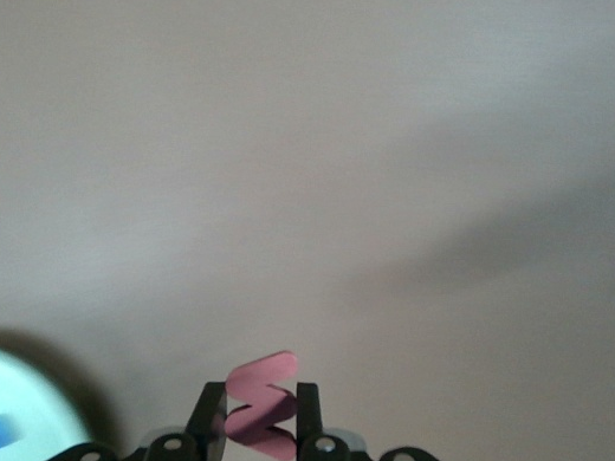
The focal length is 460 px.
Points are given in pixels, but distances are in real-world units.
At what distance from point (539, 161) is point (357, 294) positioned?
0.469ft

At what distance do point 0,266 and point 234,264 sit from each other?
171 millimetres

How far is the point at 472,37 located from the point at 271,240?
0.179 metres

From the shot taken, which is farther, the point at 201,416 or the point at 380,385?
the point at 380,385

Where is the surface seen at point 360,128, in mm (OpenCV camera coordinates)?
(33, -65, 298)

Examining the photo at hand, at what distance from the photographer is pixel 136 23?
298mm

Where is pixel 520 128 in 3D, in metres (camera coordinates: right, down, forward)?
(0.134, -0.064, 0.295)

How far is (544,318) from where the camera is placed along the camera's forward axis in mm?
303

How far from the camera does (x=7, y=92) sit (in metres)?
0.306

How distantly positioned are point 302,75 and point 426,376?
216 millimetres

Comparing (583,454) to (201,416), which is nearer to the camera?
(201,416)

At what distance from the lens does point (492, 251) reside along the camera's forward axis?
301 millimetres

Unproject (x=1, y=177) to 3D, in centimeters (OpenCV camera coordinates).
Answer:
(-21.4, -3.7, 31.1)

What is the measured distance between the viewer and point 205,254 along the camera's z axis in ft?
1.015

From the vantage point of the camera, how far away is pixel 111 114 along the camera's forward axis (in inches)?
11.96

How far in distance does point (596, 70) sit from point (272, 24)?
0.663 ft

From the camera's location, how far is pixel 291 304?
31.0 centimetres

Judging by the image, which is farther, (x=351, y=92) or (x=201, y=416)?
(x=351, y=92)

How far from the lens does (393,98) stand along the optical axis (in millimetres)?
296

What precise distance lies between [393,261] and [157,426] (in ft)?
0.675

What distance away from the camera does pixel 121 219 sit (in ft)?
1.017
